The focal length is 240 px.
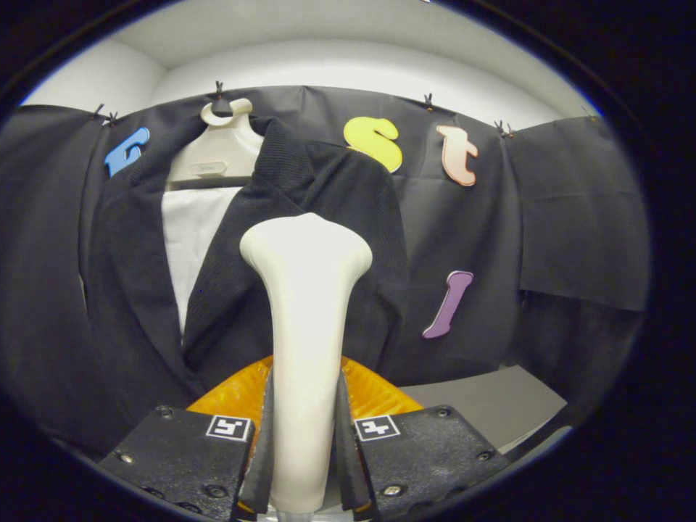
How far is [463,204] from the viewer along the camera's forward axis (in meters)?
0.581

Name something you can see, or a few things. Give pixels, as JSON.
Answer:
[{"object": "dark jacket", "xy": [370, 208]}, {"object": "garment steamer", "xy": [304, 305]}, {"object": "hanger", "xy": [220, 149]}]

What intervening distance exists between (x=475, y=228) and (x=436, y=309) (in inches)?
10.95

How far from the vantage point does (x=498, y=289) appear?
609mm

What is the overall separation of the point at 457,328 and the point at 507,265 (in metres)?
0.262

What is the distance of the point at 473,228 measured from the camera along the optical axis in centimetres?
59.0

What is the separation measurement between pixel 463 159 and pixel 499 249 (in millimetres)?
305

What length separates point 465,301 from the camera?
1.978 feet

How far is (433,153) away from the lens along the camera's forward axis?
545 mm

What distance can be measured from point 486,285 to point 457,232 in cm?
19.7

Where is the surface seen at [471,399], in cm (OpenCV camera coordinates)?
(24.7, 28.6, 32.5)

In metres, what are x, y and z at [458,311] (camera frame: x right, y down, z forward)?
(0.315, 0.155, 0.604)

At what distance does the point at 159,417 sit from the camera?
44 mm

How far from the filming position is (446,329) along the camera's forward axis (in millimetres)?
602

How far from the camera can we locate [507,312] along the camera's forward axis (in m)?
0.619
